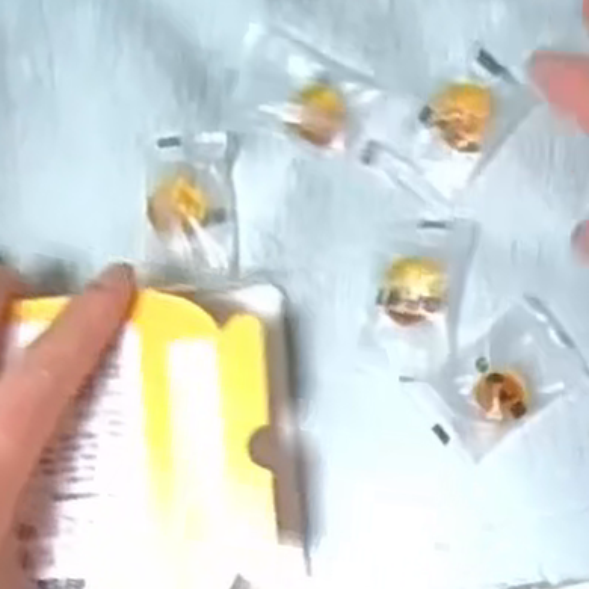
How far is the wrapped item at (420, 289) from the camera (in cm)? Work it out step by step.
Edge pixels: (432, 220), (403, 376)
Actual size ≈ 5.3 cm
Apparent size = √((432 − 403)² + (376 − 220)²) = 159 px
Focal length ≈ 1180 px
Depth = focal length × actual size ÷ apparent size = 1180 × 5.3 ÷ 159 = 39.3 cm
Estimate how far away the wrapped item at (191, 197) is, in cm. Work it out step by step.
Edge pixels: (189, 133), (194, 280)
Actual size ≈ 5.1 cm
Apparent size = √((194 − 189)² + (280 − 133)²) = 147 px
Depth = focal length × actual size ÷ apparent size = 1180 × 5.1 ÷ 147 = 40.9 cm
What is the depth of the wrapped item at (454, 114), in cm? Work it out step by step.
Edge pixels: (507, 66), (415, 178)
Actual size ≈ 4.9 cm
Apparent size = √((507 − 415)² + (178 − 66)²) = 145 px
Depth = focal length × actual size ÷ apparent size = 1180 × 4.9 ÷ 145 = 39.9 cm
